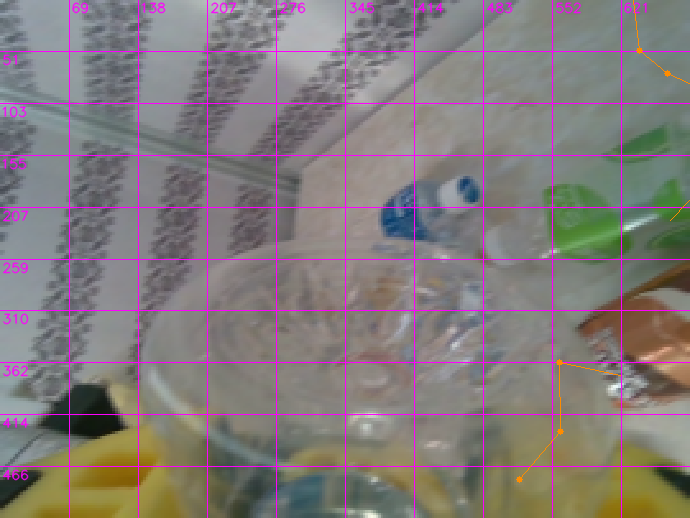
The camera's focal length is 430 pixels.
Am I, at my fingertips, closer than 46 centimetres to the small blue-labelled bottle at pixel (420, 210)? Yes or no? yes
